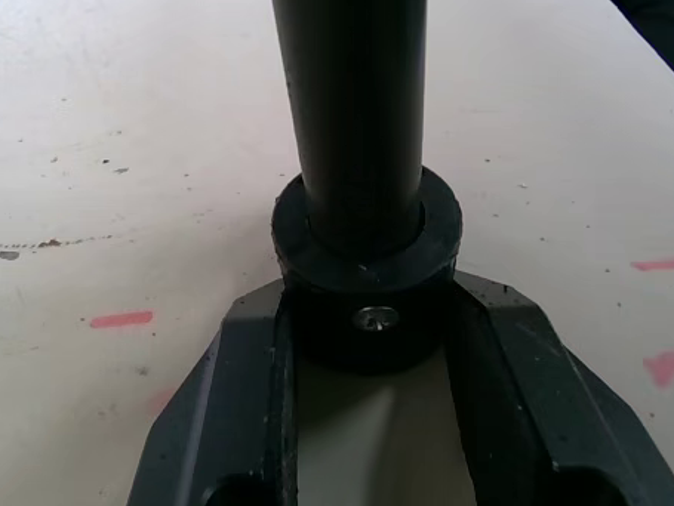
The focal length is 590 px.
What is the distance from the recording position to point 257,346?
0.242 feet

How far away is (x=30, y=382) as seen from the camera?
96 mm

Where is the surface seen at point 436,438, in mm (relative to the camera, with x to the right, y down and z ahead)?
(16, 29, 92)

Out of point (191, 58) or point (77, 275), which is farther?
point (191, 58)

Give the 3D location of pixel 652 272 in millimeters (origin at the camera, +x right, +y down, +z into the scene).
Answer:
(61, 4, 115)

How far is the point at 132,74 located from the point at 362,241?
0.102 metres

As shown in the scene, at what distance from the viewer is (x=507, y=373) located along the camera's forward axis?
69 millimetres

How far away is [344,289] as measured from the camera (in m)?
0.079

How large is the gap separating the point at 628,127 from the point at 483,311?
0.092 m

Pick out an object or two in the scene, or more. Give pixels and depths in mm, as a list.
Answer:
- black end cap (366, 270): 81 mm
- bare black tube (348, 59): 61 mm

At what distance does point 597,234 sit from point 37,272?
0.112m

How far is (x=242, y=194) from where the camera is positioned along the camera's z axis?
124 mm

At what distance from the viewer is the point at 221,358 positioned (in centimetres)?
7.2

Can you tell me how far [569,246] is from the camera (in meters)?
0.119

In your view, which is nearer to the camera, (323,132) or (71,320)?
(323,132)

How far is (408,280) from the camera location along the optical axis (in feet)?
0.259
